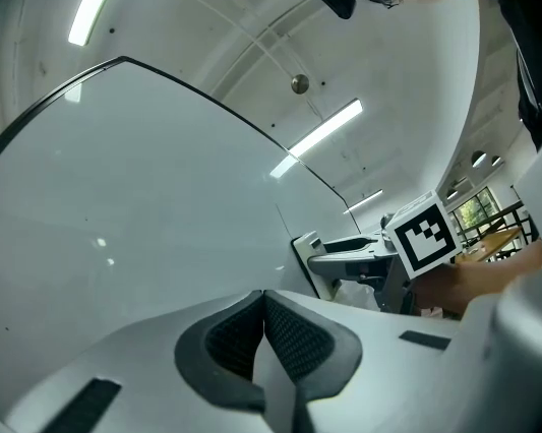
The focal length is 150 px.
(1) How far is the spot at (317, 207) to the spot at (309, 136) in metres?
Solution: 1.67 m
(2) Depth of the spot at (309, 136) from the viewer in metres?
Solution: 1.79 m
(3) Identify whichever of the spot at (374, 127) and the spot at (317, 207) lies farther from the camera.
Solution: the spot at (374, 127)
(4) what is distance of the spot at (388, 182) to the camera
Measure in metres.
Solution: 4.64 m
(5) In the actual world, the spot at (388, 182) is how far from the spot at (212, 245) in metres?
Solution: 6.25 m
